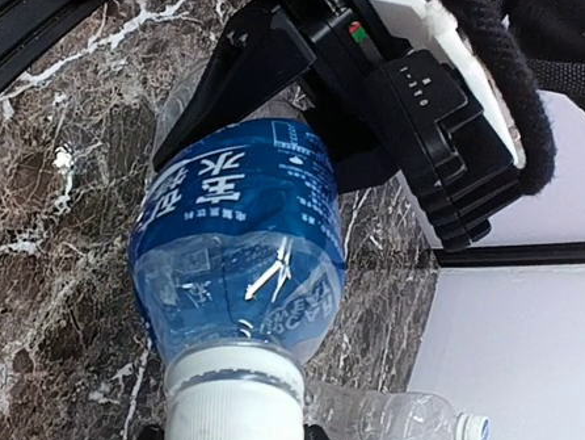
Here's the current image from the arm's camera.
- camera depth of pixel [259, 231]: 10.5 centimetres
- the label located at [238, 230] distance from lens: 10.5 centimetres
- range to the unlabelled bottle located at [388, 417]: 38.7 centimetres
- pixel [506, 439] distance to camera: 59.2 centimetres
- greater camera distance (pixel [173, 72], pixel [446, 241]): pixel [173, 72]
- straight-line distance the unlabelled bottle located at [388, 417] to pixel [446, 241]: 34.0 centimetres
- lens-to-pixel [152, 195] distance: 12.5 centimetres
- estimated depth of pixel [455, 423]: 35.8 centimetres
